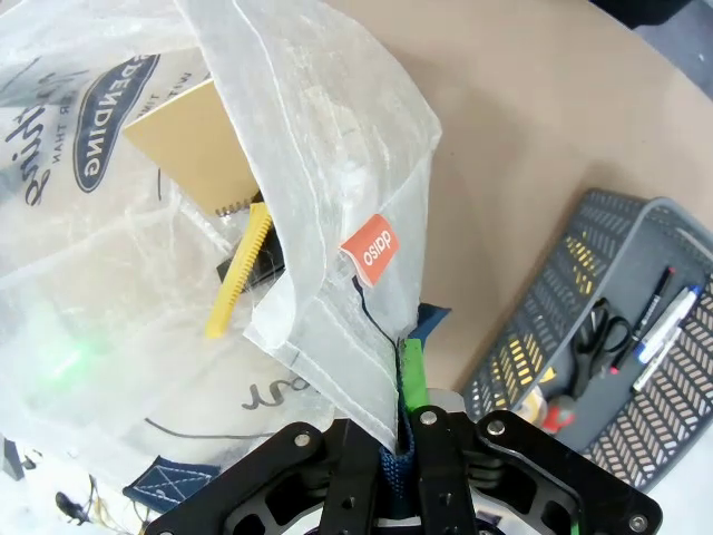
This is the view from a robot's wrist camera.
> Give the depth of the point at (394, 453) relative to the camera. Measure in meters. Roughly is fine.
0.10
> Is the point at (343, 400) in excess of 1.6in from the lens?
Yes
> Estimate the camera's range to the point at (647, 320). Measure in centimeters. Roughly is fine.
33
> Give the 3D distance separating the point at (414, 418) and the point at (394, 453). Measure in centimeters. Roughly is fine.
1
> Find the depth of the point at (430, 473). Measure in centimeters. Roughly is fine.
8
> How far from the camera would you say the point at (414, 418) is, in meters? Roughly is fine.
0.10
